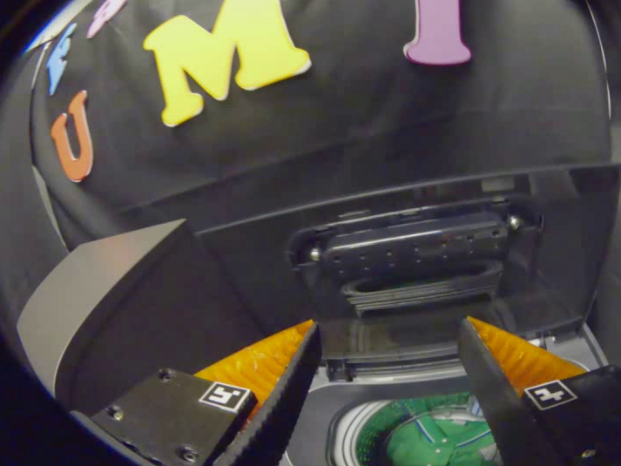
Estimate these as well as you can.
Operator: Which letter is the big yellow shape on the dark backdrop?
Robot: M
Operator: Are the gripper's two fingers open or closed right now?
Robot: The gripper is open, with a wide gap between its fingers.
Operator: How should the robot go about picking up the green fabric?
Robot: Pinch a loose fold of it and lift slowly so it doesn't snag on the edge.
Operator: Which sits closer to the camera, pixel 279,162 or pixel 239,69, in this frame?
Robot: pixel 239,69
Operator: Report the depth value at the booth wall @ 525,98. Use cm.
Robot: 35
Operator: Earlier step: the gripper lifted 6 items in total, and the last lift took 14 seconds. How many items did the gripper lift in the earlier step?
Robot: 6 items
